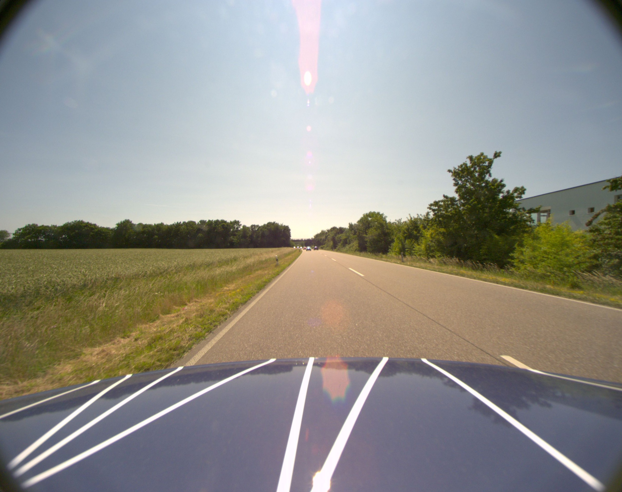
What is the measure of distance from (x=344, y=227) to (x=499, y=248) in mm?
63407

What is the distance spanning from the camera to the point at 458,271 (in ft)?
42.4

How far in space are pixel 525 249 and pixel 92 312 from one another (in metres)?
19.8

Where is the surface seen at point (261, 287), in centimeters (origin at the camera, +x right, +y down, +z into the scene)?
(-204, 157, 875)

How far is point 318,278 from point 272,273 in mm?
3418

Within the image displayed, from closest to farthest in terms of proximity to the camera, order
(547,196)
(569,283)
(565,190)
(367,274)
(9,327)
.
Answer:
(9,327) → (569,283) → (367,274) → (565,190) → (547,196)

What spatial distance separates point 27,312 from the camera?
20.0ft

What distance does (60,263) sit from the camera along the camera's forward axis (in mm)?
17096

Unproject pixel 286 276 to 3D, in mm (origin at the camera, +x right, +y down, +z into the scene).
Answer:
(-1420, 1558, 12086)

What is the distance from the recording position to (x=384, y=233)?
34.5 m

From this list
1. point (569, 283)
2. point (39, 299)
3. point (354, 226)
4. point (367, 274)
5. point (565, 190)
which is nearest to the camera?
point (39, 299)

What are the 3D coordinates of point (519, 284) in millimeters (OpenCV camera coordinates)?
(7509, 1311, 7899)

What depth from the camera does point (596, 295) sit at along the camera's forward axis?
268 inches

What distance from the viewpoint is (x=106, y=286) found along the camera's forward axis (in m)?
8.38

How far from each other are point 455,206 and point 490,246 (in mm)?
3645

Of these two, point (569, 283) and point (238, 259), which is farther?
point (238, 259)

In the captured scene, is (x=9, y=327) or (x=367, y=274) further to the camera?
(x=367, y=274)

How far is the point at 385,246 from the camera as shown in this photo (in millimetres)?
33486

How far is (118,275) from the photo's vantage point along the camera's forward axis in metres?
9.53

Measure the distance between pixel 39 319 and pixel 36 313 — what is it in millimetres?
1311

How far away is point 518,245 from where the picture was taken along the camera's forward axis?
528 inches

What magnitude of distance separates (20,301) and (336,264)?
54.1 ft

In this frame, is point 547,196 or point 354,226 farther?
point 354,226
